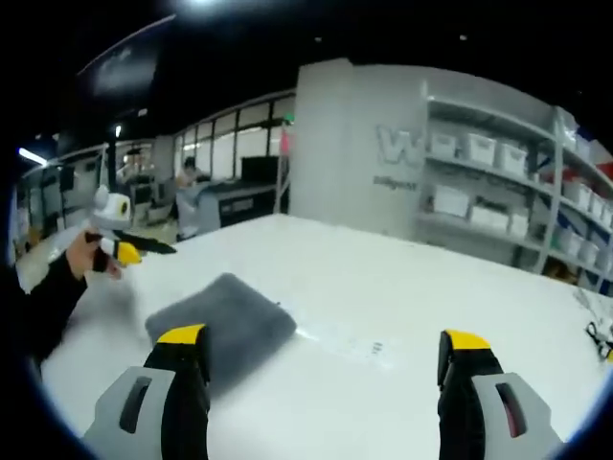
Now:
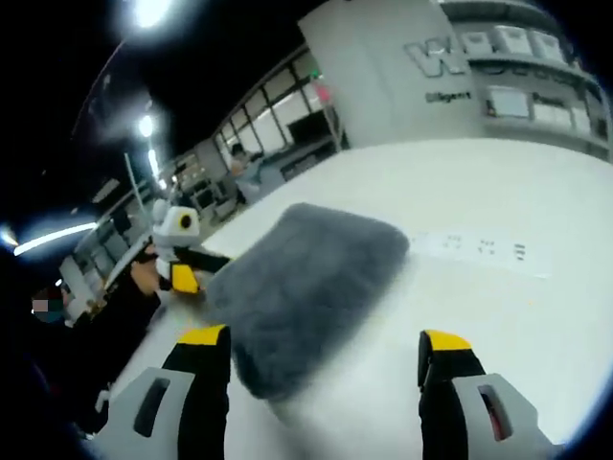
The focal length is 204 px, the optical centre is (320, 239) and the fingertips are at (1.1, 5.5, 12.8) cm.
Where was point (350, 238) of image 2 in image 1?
[258, 315]
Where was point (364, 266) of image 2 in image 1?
[262, 337]
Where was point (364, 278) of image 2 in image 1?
[260, 344]
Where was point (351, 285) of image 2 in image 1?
[251, 346]
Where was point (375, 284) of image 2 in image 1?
[266, 350]
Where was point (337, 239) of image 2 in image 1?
[250, 313]
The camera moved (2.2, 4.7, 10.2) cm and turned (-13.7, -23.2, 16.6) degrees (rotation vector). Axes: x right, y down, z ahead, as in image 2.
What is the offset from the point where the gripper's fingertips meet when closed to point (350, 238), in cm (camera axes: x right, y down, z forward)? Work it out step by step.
Same point in image 1: (258, 315)
Lens distortion: too large to triangulate
Estimated depth ~ 19.5 cm
Right of the camera = (x - centre x) * depth / focal length = (350 - 320) * 19.5 / 204 = 2.9 cm
Down from the camera = (y - centre y) * depth / focal length = (238 - 239) * 19.5 / 204 = -0.1 cm
From the fingertips = (right, down, depth) - fingertips = (2.9, -0.1, 19.5) - (1.1, 5.5, 12.8) = (1.8, -5.6, 6.7) cm
Between the fingers? no
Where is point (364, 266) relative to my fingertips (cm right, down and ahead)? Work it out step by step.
Same point in image 1: (262, 337)
Lens distortion: too large to triangulate
Estimated depth ~ 16.9 cm
Right of the camera = (x - centre x) * depth / focal length = (364 - 320) * 16.9 / 204 = 3.6 cm
Down from the camera = (y - centre y) * depth / focal length = (266 - 239) * 16.9 / 204 = 2.2 cm
From the fingertips = (right, down, depth) - fingertips = (3.6, 2.2, 16.9) - (1.1, 5.5, 12.8) = (2.5, -3.3, 4.1) cm
Between the fingers? no
